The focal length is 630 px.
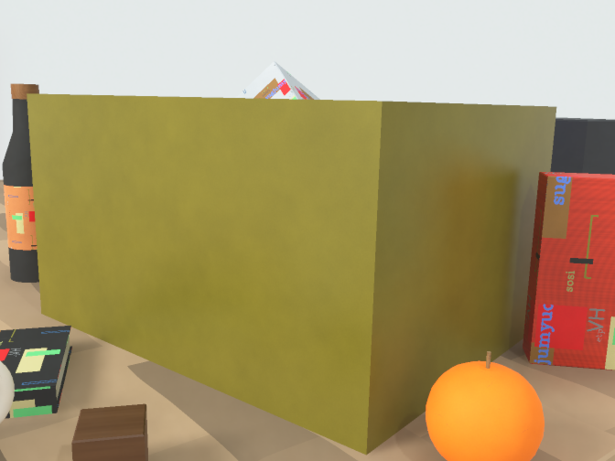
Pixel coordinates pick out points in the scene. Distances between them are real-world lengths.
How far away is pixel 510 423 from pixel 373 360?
86mm

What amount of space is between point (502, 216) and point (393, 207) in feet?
0.575

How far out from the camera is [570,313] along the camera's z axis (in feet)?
1.730

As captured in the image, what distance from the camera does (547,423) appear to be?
439 mm

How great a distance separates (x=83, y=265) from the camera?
579 mm

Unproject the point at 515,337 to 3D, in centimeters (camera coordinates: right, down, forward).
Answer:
(19.5, 10.1, 58.4)

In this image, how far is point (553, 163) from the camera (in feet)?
5.245

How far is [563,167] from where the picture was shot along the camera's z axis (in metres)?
1.578

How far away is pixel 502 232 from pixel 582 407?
148 mm

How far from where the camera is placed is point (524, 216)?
0.556 metres

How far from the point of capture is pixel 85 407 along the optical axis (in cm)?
45.1

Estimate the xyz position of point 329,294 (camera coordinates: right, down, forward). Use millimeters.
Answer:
(14, 41, 397)

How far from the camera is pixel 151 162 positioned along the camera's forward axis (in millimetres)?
493

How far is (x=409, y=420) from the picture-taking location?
437 mm

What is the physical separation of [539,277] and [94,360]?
382 mm

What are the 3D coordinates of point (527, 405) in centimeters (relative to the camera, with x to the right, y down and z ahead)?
(12.5, 10.0, 35.5)

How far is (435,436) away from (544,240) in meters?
0.224
